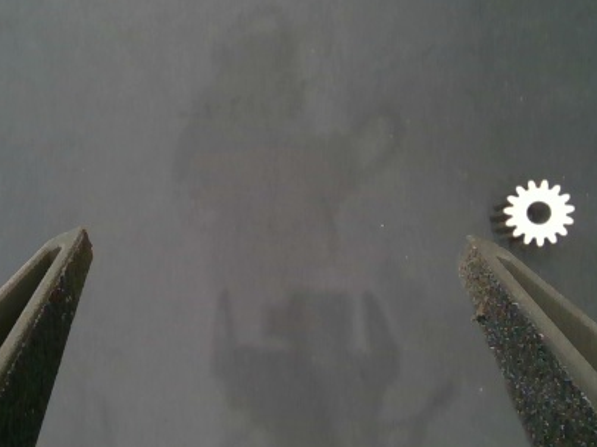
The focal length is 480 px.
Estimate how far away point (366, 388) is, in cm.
34.4
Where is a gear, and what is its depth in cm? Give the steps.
Position in the image: (537, 209)
Opposite edges: (515, 237), (560, 192)
Apparent size = √((560 - 515)² + (237 - 192)²) = 64 px
Actual size ≈ 4.0 cm
Distance from the camera = focal length × actual size / apparent size = 480 × 4.0 / 64 = 30.0 cm
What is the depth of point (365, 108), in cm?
35.0
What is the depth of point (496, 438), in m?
0.330
